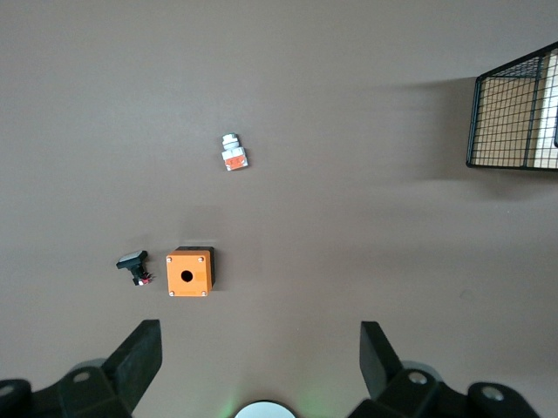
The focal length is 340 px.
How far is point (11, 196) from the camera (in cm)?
65.6
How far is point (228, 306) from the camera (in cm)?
67.8
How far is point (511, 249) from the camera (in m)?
0.633
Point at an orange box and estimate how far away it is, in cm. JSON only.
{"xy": [190, 265], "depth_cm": 59.9}
